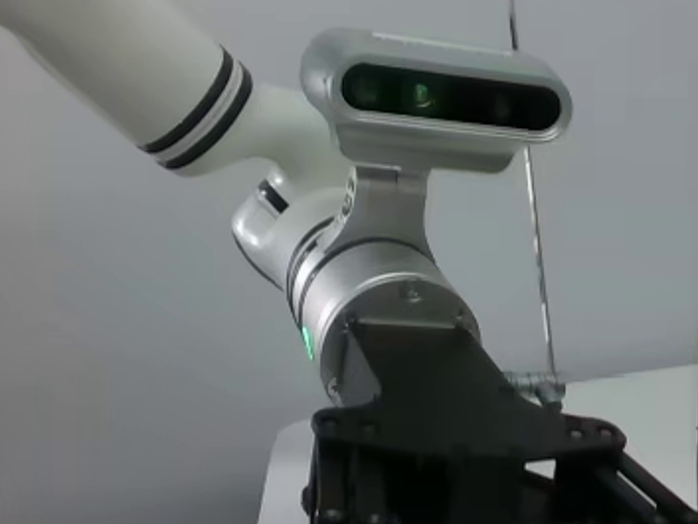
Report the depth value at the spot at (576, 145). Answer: 0.805 meters
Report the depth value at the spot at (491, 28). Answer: 0.795 meters
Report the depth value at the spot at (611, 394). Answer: 0.766 meters
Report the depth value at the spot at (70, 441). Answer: 0.830 meters
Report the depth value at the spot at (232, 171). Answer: 0.806 meters
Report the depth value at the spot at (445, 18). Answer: 0.795 meters
